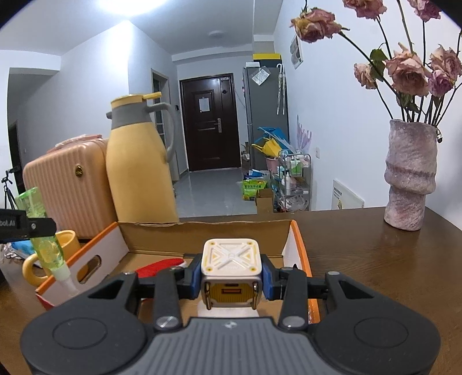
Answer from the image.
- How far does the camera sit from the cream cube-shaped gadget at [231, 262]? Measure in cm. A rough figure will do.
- Roughly 12 cm from the viewpoint.
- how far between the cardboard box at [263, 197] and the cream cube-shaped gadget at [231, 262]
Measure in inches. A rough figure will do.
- About 79 in.
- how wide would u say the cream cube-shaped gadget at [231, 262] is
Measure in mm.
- That'd be about 32 mm.
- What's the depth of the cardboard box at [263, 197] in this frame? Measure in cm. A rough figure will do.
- About 209 cm from the camera.
